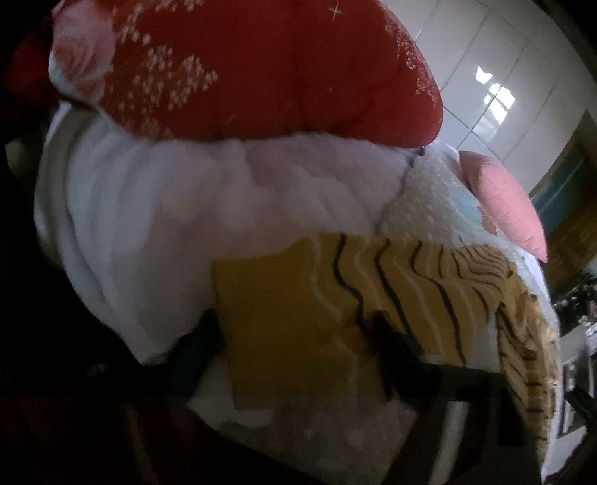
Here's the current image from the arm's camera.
Q1. How far do you reckon the spot at <449, 120> is from the spot at <224, 135>?
a: 213.0 cm
b: 100.1 cm
c: 453.2 cm
d: 47.0 cm
A1. a

Q2. How far away does the spot at <224, 135> sit from the point where this was shot?
a: 6.7 cm
b: 29.5 cm
c: 11.0 cm
d: 18.0 cm
A2. d

Q3. Can you tell how far the spot at <375, 279> is from the camera?
a: 35.8 cm
b: 13.4 cm
c: 58.5 cm
d: 21.9 cm
A3. b

Q4. Check: the spot at <408, 131> nearer than 70 cm to camera?
a: No
b: Yes
A4. b

